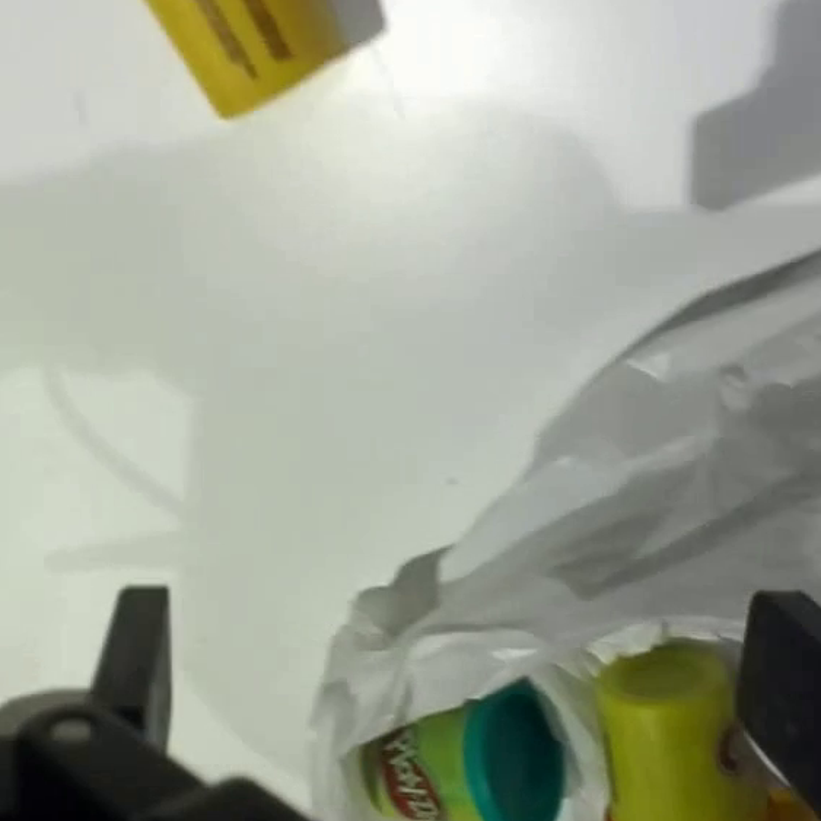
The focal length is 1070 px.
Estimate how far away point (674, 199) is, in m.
0.278
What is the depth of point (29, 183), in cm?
35.6
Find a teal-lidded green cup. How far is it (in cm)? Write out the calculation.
Location: (464, 769)
Endpoints: (384, 813), (565, 747)
Apparent size = √((565 − 384)² + (813 − 747)²) = 193 px
Real size ≈ 6.4 cm
Depth = focal length × real size / apparent size = 1070 × 6.4 / 193 = 35.5 cm
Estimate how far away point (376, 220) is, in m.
0.314
